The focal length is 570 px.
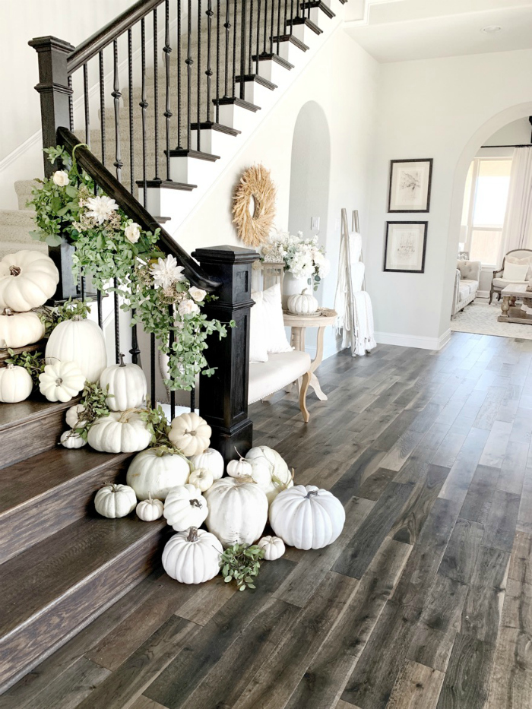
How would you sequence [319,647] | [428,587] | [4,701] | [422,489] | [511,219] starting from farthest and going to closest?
1. [511,219]
2. [422,489]
3. [428,587]
4. [319,647]
5. [4,701]

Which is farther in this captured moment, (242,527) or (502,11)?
(502,11)

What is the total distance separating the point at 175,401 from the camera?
322 cm

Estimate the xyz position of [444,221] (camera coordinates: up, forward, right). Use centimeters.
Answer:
(149, 641, 201)

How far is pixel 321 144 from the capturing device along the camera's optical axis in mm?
5473

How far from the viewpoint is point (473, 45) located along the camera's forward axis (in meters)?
5.63

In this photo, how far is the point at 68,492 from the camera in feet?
6.91

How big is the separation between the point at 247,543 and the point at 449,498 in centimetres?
118

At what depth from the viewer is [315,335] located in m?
6.08

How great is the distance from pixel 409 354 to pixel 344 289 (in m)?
1.06

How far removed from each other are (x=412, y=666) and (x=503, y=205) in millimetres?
11010

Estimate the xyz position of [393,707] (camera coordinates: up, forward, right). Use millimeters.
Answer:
(-1013, 1643, 366)

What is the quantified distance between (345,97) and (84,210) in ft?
13.2

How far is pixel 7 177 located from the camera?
3.98 metres

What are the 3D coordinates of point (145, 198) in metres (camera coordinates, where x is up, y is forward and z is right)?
(0.84, 3.09, -0.65)

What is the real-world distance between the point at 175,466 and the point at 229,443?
0.40 m

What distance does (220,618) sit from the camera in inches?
77.5

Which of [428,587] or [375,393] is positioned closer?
[428,587]

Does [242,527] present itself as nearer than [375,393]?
Yes

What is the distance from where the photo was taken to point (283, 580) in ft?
7.26

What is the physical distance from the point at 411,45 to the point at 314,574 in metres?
5.43

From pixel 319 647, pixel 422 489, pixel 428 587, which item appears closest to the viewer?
pixel 319 647

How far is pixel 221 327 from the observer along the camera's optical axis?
2.48 metres
